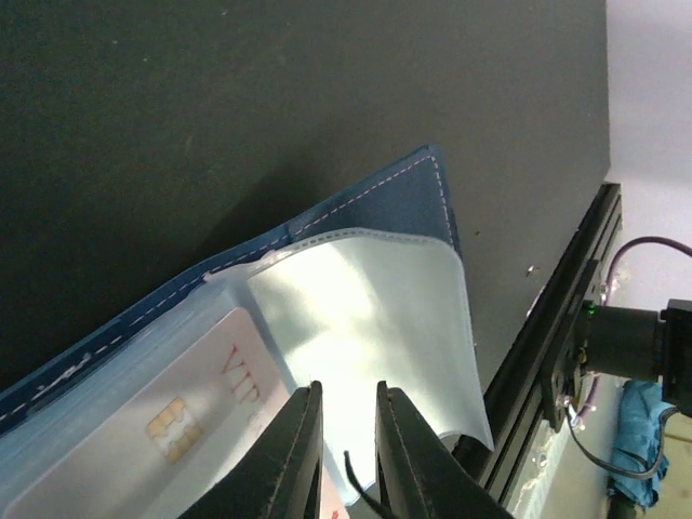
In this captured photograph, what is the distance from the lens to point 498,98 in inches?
9.51

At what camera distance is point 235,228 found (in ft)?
0.36

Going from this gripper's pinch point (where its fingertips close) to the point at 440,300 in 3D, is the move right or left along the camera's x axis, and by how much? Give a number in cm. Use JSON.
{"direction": "right", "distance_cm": 2.4}

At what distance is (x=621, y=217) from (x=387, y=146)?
598mm

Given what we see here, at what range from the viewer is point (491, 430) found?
274 millimetres

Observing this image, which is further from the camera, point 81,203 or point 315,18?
point 315,18

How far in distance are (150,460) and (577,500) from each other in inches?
21.64

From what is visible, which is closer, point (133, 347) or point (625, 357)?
point (133, 347)

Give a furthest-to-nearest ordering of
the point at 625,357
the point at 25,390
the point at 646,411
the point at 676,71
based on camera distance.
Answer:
the point at 646,411
the point at 676,71
the point at 625,357
the point at 25,390

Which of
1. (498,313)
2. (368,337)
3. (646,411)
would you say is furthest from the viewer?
(646,411)

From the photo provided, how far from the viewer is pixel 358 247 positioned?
10.6 centimetres

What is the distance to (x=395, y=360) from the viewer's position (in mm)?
120

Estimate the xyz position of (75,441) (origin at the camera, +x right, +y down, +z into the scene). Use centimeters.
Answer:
(-4.6, 3.0, 7.1)

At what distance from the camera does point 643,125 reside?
21.84 inches

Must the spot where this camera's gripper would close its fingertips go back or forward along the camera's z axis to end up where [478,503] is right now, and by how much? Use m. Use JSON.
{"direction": "back", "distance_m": 0.045}

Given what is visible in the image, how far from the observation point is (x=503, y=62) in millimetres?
242

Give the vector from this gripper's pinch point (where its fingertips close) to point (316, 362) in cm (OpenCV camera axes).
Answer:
(-0.9, -0.5, 2.3)

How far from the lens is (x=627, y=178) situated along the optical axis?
0.59 meters

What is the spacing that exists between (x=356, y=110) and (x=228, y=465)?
0.11 metres

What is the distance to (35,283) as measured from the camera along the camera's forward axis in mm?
77

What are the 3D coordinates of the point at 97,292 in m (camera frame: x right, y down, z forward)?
(-0.051, 0.006, 0.086)

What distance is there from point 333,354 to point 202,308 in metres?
0.04

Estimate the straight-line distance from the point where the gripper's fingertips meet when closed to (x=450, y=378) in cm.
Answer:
3.8

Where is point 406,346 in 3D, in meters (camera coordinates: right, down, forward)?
(0.016, 0.023, 0.118)

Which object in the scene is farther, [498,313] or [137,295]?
[498,313]

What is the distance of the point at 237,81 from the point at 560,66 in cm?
32.1

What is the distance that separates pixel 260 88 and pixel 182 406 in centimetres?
8.2
